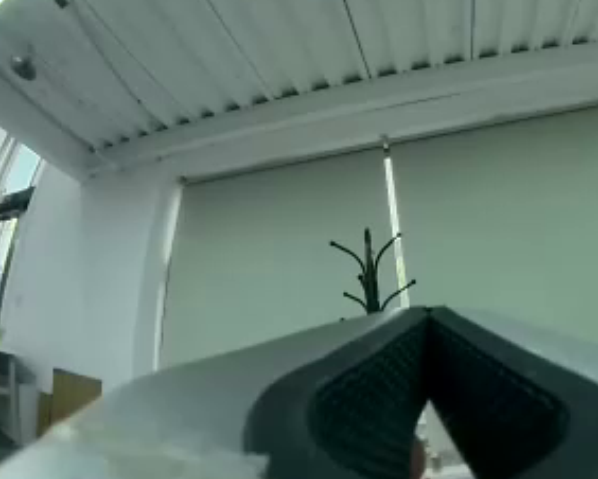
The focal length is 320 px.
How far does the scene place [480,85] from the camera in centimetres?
153.6

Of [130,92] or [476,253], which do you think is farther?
[130,92]

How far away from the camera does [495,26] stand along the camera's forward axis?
1.294m

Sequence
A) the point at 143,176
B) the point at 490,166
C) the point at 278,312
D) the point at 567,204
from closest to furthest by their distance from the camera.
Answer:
1. the point at 567,204
2. the point at 490,166
3. the point at 278,312
4. the point at 143,176

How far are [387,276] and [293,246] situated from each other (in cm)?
61.5

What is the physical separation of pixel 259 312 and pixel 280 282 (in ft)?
0.715

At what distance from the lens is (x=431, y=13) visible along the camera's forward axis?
1.307m

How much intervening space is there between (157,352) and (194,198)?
1.117 m

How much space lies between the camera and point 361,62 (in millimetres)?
1727

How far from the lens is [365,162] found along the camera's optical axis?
2.037 m

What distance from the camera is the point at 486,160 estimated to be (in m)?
1.669

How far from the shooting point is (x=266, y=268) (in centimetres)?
212.5

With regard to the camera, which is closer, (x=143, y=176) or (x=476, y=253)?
(x=476, y=253)

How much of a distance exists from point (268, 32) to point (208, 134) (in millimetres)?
949

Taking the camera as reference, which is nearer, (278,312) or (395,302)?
(395,302)

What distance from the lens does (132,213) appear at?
2556 mm

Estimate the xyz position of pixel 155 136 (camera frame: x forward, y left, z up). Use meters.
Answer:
(2.595, 1.197, 0.760)

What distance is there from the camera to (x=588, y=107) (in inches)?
55.21

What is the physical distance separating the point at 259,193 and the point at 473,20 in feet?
5.941

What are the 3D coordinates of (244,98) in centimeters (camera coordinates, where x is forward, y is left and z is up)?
(215.1, 41.8, 94.1)

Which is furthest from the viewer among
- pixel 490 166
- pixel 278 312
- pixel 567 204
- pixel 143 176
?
pixel 143 176

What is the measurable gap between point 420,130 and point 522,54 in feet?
2.847

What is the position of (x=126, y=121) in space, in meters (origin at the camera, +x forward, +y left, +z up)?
(2.496, 1.428, 0.837)
